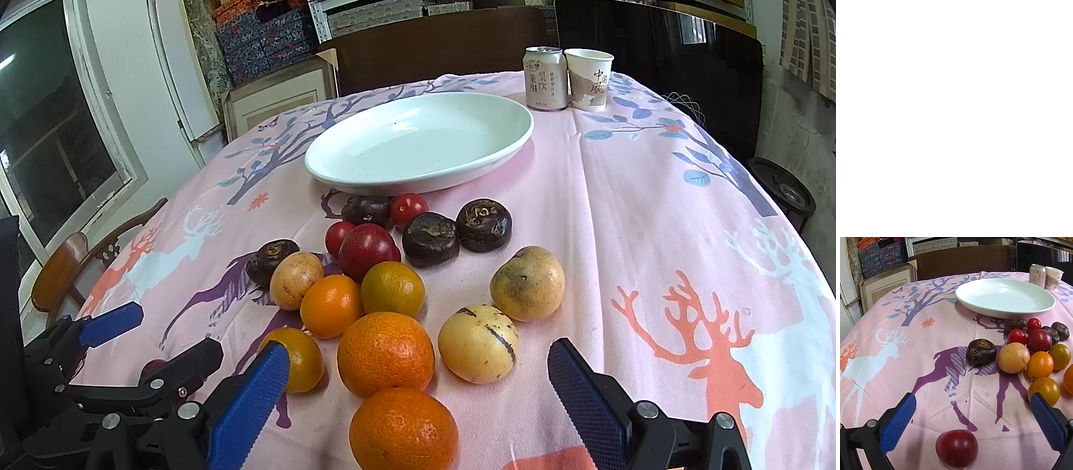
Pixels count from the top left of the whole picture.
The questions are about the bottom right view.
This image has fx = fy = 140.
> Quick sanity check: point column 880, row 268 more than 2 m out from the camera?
No.
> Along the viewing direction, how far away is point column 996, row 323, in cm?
Its depth is about 26.5 cm.
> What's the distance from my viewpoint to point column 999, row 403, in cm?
15.2 cm, roughly.
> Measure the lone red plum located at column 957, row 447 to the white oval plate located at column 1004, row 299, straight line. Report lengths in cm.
The distance is about 35.6 cm.
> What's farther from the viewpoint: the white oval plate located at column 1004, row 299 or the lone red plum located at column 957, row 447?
That's the white oval plate.
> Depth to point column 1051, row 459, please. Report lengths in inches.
Roughly 3.4 in.
